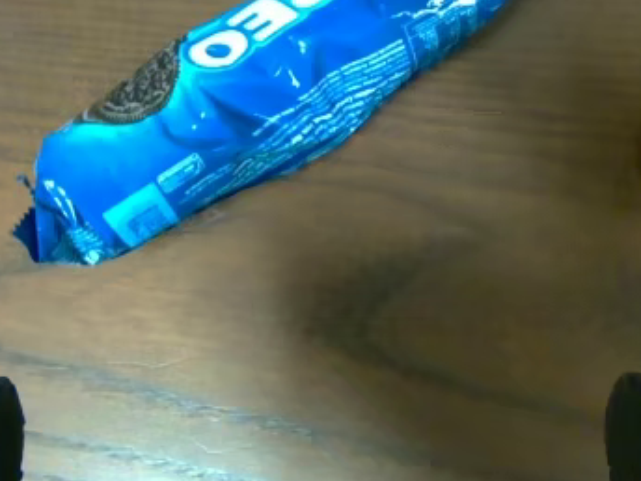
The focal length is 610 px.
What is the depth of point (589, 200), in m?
0.198
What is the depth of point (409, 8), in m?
0.180
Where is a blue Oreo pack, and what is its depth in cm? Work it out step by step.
Location: (259, 90)
Endpoints: (251, 1), (328, 150)
Span in pixels = sqrt((328 - 251)^2 + (150 - 1)^2) = 168 px
True span: about 5.2 cm
Distance from the camera = focal length * true span / span in pixels = 610 * 5.2 / 168 = 18.9 cm
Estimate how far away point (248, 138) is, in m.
0.180
